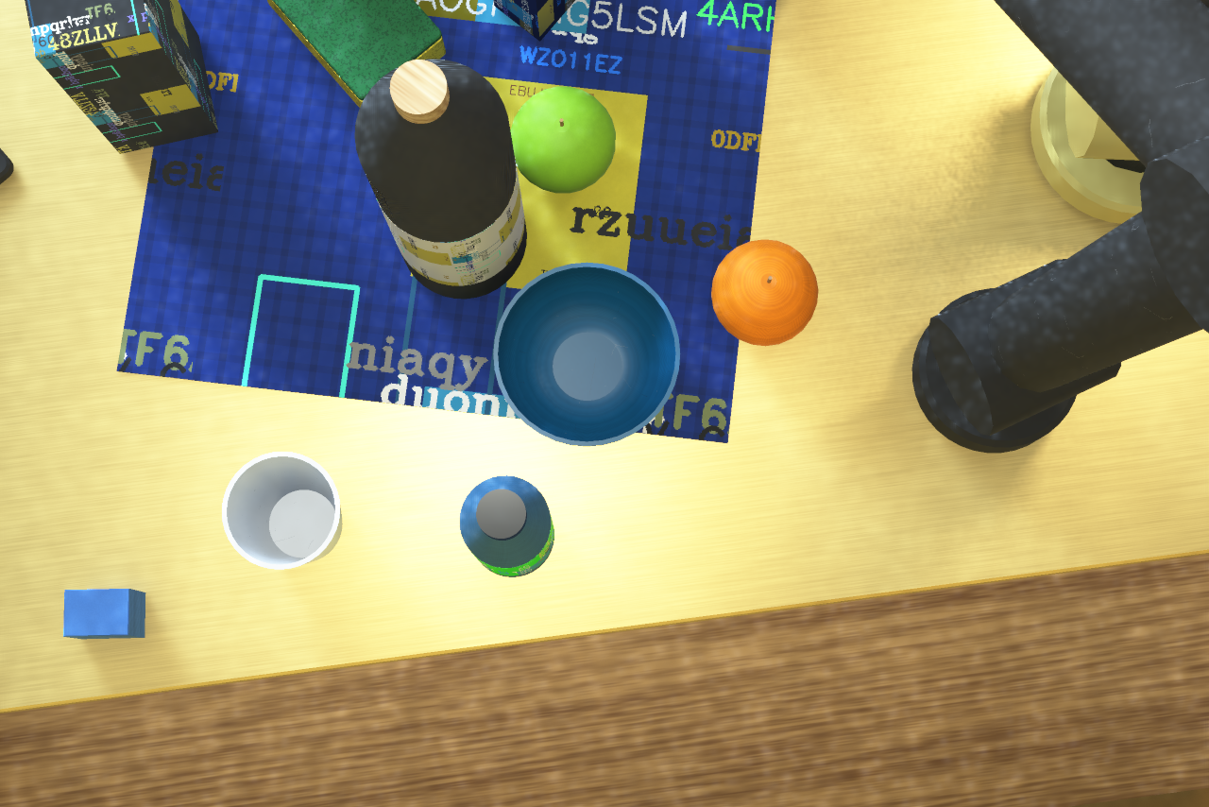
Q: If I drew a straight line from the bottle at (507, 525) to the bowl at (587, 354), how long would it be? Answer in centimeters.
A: roughly 19.2 cm
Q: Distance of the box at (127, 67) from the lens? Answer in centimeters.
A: I'd say 113.5 cm.
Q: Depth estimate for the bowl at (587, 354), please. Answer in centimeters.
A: I'd say 125.2 cm.
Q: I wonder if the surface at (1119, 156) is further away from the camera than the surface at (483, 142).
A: Yes
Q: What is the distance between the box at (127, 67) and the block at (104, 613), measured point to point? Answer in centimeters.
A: About 34.8 cm.
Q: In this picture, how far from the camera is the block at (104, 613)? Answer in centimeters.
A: About 118.6 cm.
